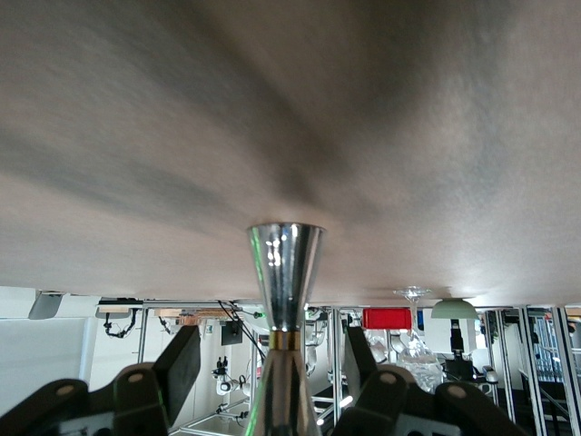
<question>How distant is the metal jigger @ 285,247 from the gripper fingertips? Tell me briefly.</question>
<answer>Roughly 2.0 inches.</answer>
